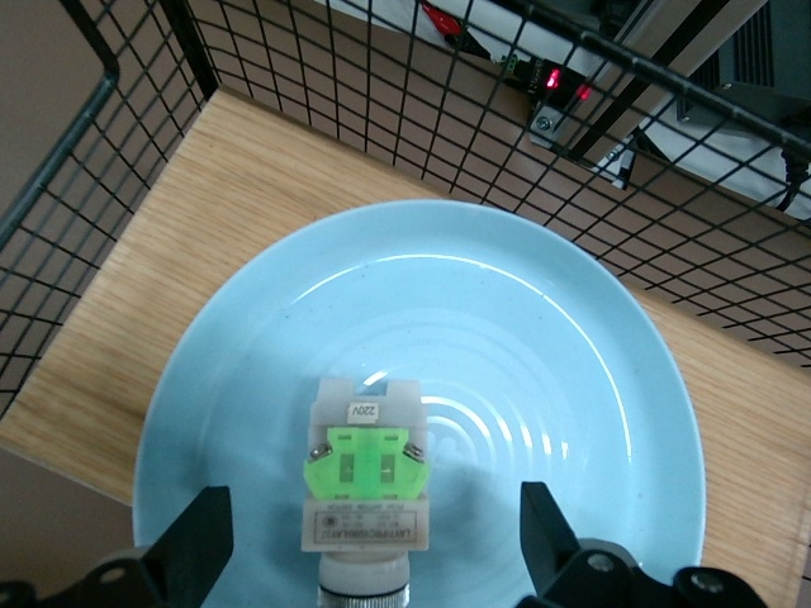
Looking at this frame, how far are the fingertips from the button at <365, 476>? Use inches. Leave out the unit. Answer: 0.9
